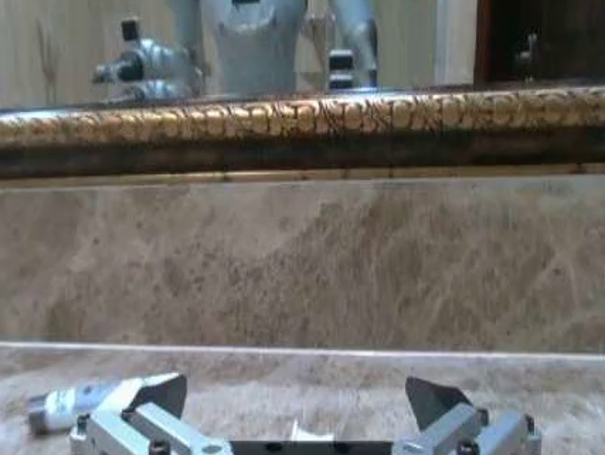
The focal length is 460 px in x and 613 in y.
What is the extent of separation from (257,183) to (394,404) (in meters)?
0.182

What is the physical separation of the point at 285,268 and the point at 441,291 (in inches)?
5.52

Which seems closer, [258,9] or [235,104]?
[235,104]

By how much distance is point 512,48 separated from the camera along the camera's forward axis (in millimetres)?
1405

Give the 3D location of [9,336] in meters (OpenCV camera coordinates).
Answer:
(-0.307, 0.085, 0.459)

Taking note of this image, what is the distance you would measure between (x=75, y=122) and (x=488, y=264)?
375 mm

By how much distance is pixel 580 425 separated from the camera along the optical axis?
0.343 meters

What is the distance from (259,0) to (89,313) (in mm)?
889

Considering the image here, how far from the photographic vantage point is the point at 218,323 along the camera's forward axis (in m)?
0.439

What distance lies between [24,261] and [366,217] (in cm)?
33.7

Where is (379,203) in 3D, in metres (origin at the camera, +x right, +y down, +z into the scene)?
(0.066, -0.016, 0.408)

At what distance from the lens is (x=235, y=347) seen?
443 millimetres

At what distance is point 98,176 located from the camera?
42.4cm

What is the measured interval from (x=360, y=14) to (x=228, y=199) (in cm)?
90.1

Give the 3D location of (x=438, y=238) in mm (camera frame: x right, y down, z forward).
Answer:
(118, 8, 411)

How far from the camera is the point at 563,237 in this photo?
0.404 m

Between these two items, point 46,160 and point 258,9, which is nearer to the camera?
point 46,160

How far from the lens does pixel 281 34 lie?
4.023ft

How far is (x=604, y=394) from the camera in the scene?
0.375m

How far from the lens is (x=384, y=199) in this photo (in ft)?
1.336
